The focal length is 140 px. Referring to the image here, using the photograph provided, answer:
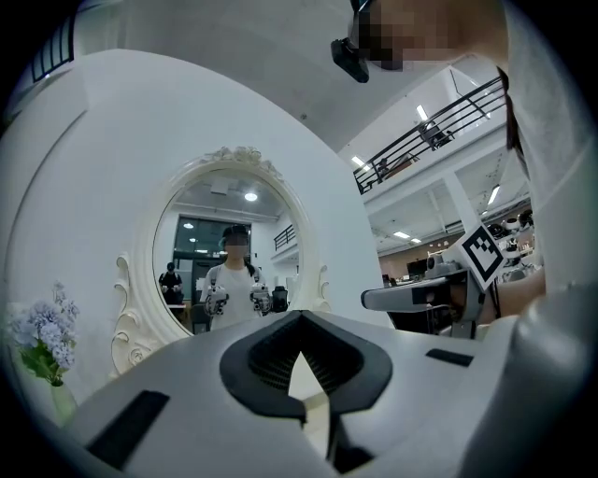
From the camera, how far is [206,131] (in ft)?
1.389

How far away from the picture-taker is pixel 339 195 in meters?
0.830

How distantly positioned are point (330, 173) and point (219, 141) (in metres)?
0.681

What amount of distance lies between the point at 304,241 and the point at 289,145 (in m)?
0.571

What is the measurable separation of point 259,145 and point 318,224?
1.481 feet

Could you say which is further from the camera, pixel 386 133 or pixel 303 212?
pixel 386 133

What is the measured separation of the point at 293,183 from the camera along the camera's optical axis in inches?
23.24

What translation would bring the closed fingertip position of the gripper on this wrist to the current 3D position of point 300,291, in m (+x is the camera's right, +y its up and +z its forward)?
(-0.001, -0.117, 0.335)

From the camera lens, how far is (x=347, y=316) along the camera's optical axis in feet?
1.690

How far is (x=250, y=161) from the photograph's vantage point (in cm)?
46.4

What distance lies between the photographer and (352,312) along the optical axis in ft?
1.781

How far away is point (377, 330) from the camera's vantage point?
6.5 centimetres

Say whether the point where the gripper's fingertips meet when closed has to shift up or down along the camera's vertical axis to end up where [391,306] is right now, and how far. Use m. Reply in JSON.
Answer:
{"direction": "down", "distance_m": 0.026}

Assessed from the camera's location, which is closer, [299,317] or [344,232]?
[299,317]

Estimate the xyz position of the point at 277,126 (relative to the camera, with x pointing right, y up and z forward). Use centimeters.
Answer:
(-12.9, 69.0, 71.3)

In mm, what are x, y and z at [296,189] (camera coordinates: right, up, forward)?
(-7, 215, 584)

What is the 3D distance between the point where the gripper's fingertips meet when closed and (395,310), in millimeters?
113

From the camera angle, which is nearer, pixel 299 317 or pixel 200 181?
pixel 299 317

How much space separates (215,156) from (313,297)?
57.4 cm

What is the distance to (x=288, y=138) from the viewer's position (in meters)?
0.726

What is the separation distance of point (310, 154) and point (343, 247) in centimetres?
61.7

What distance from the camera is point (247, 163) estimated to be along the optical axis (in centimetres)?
46.0

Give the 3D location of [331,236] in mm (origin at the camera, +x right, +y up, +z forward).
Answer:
(147, 15, 617)

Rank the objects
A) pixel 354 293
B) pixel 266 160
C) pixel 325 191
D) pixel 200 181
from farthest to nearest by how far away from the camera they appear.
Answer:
pixel 325 191, pixel 354 293, pixel 266 160, pixel 200 181

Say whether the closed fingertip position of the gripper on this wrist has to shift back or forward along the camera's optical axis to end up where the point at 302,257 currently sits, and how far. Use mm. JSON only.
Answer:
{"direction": "forward", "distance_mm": 400}

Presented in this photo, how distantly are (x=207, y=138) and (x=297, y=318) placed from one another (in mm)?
652

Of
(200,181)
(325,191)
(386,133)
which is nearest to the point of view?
(200,181)
